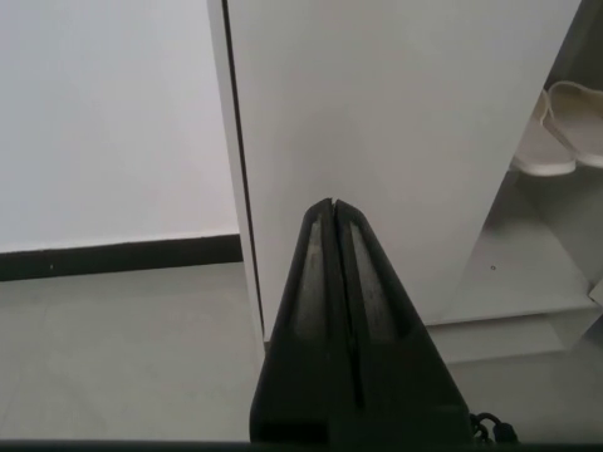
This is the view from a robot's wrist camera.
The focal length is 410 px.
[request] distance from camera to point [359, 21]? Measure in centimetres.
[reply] 23.7
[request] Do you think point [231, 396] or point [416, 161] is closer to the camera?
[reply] point [416, 161]
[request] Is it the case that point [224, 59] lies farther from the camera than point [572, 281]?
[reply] No.
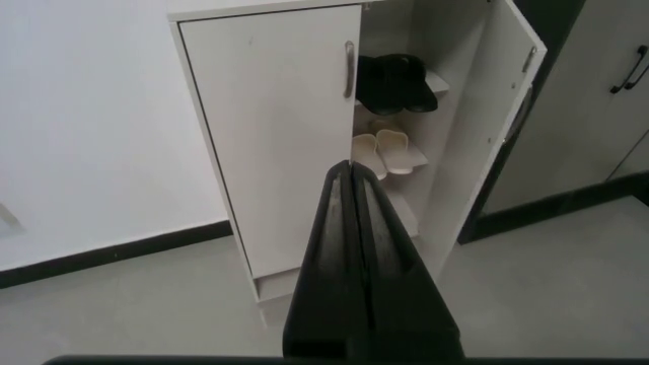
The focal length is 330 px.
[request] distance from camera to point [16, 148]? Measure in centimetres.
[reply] 63.3
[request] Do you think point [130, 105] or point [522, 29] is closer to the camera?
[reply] point [522, 29]
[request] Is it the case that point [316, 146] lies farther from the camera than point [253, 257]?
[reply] No.
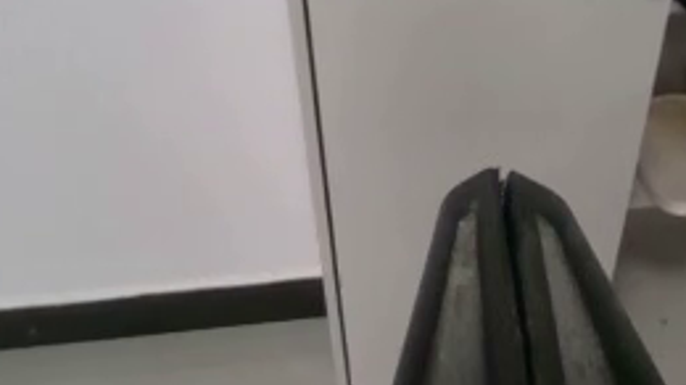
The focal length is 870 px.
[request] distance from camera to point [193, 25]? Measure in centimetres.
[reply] 76.3
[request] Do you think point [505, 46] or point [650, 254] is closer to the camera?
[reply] point [505, 46]
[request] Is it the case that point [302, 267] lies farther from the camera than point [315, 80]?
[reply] Yes.
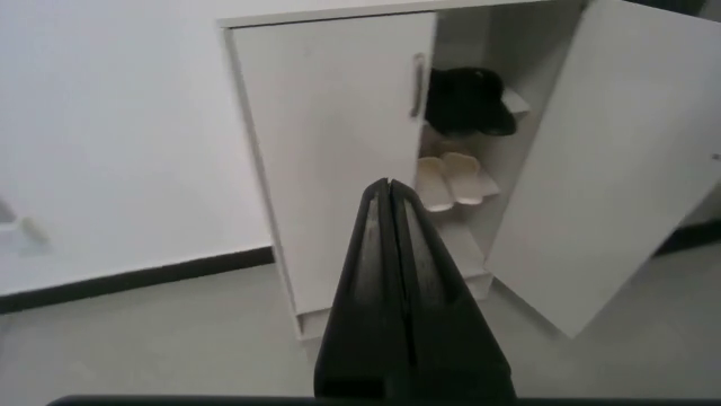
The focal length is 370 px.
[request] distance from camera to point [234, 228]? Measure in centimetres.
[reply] 85.3
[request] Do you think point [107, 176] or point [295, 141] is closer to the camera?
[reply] point [295, 141]
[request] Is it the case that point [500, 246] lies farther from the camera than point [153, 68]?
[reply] Yes.
